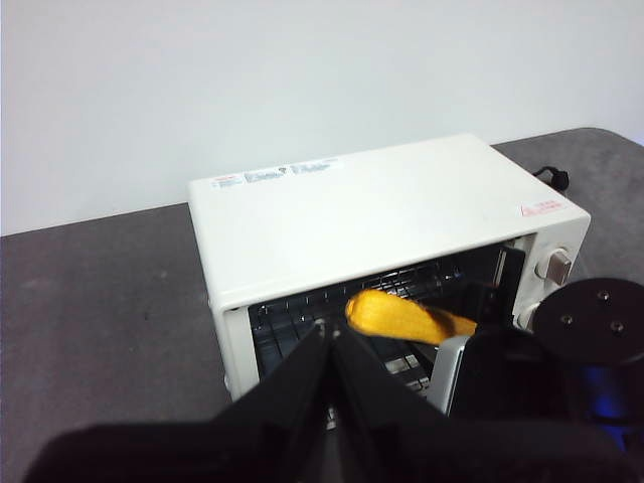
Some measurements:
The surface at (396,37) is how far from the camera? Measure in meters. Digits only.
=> 0.801
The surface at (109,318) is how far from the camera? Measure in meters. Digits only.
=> 0.622
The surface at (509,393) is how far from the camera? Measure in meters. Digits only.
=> 0.234
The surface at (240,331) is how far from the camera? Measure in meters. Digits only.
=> 0.368
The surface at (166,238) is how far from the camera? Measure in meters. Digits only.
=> 0.762
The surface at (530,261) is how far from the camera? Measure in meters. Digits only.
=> 0.439
